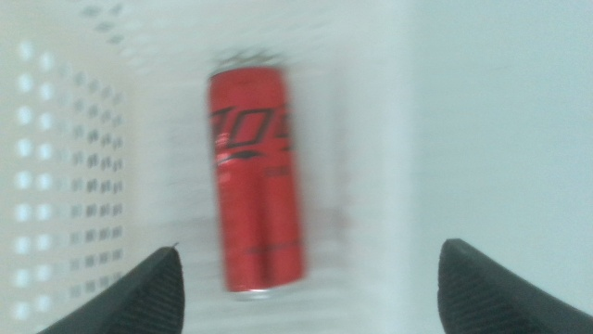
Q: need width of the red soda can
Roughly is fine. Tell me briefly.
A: 5 cm wide.
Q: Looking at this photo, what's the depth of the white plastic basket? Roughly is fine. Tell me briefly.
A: Estimated at 32 cm.
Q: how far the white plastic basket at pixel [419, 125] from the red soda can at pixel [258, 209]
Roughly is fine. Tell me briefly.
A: About 15 cm, straight-line.
